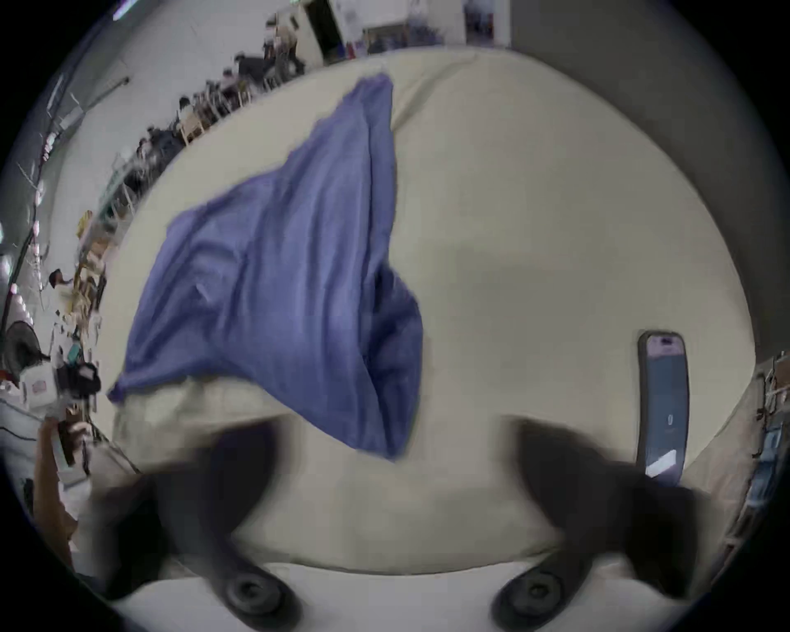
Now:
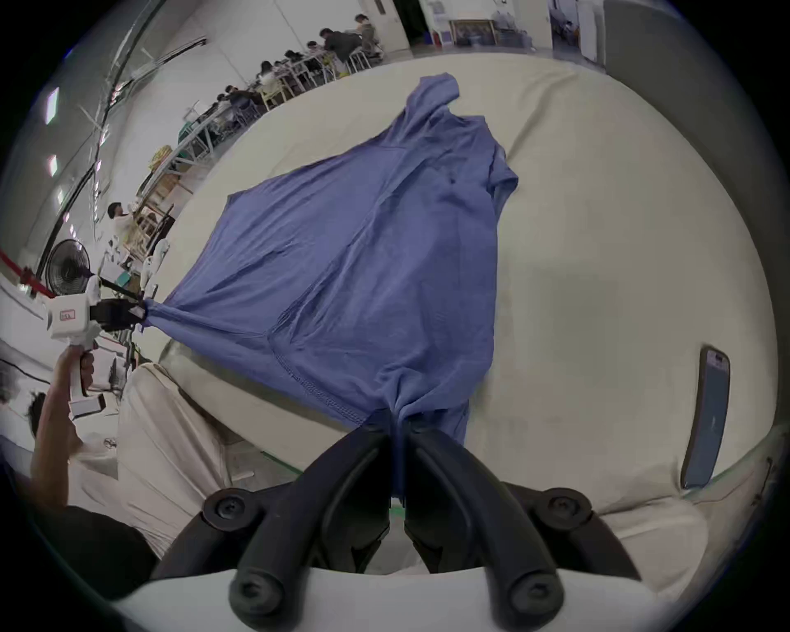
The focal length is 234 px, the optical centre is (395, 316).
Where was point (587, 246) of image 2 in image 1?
[445, 261]
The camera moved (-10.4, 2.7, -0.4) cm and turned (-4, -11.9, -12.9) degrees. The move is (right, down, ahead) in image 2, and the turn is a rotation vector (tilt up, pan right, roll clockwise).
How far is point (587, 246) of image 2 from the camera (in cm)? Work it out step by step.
Match in image 1: (445, 261)
Lens distortion: too large to triangulate
Depth by eye ≈ 17.8 cm
